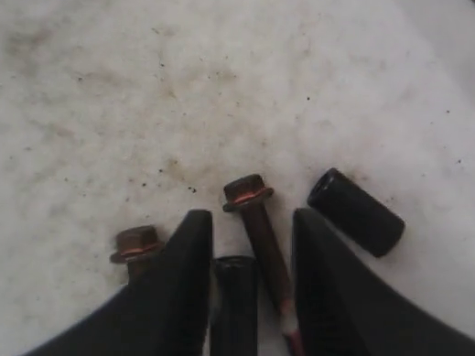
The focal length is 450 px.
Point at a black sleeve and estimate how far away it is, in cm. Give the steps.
Position in the image: (234, 289)
Edge pixels: (215, 306), (257, 306)
Size in pixels = 257 - 215 = 42 px
True size ≈ 1.5 cm
Depth = focal length * true size / size in pixels = 450 * 1.5 / 42 = 16.1 cm
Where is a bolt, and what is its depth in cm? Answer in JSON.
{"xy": [257, 225], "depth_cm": 16.8}
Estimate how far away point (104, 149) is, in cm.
18.0
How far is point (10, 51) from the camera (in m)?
0.184
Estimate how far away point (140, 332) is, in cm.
6.5
